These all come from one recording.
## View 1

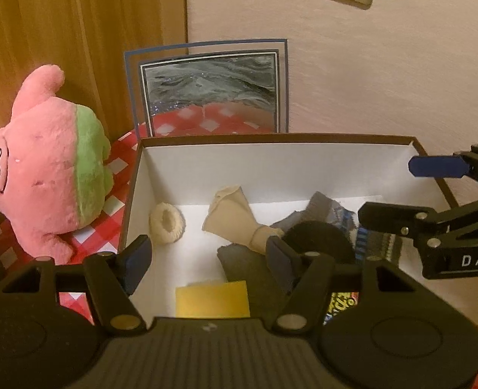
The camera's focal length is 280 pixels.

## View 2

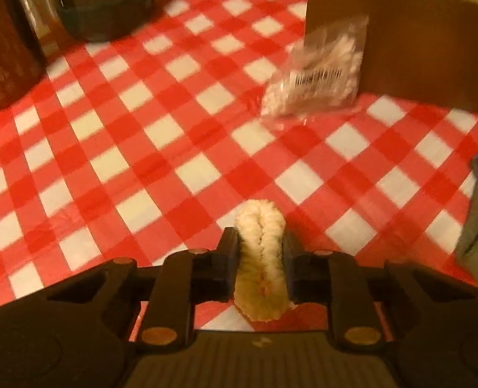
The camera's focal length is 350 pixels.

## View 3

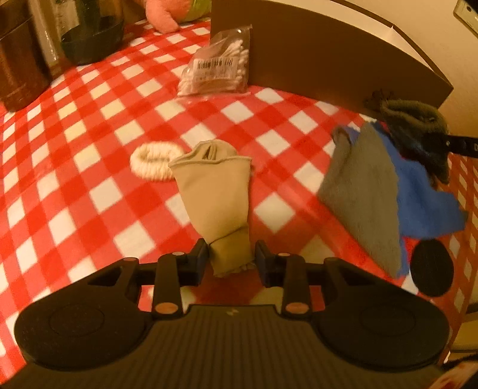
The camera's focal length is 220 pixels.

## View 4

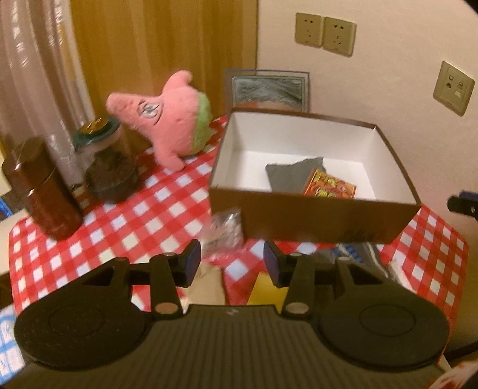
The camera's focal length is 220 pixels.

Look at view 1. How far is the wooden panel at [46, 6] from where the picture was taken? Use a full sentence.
Measured from the camera, the wooden panel at [46, 6] is 8.7 inches away.
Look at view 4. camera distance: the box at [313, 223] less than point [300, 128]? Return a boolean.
true
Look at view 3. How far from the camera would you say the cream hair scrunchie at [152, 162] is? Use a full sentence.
In camera coordinates, the cream hair scrunchie at [152, 162] has a depth of 7.3 inches.
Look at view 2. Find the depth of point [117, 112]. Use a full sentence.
Point [117, 112] has a depth from the camera of 11.8 inches.
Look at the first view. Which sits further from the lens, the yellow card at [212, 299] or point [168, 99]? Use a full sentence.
Between point [168, 99] and the yellow card at [212, 299], the one lying at greater depth is point [168, 99].
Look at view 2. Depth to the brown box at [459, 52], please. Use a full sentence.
Relative to the camera, the brown box at [459, 52] sits at a depth of 8.7 inches.
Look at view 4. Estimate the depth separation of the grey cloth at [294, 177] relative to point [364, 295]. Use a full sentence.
Measured from the camera, the grey cloth at [294, 177] sits behind point [364, 295] by 15.2 inches.
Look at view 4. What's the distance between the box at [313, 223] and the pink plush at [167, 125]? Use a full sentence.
Taking depth into account, the box at [313, 223] and the pink plush at [167, 125] are 13.0 inches apart.
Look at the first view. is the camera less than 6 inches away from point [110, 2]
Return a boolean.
false
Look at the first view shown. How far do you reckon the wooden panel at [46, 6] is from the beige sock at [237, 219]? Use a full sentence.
The direct distance between the wooden panel at [46, 6] and the beige sock at [237, 219] works out to 13.7 inches.
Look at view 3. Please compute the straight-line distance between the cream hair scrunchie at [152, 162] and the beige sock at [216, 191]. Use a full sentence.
Measured point to point, the cream hair scrunchie at [152, 162] and the beige sock at [216, 191] are 2.7 inches apart.
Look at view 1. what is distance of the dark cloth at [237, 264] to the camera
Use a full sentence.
In camera coordinates, the dark cloth at [237, 264] has a depth of 12.0 inches.
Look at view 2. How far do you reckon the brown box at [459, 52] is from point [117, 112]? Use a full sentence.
The estimated distance from point [117, 112] to the brown box at [459, 52] is 11.9 inches.
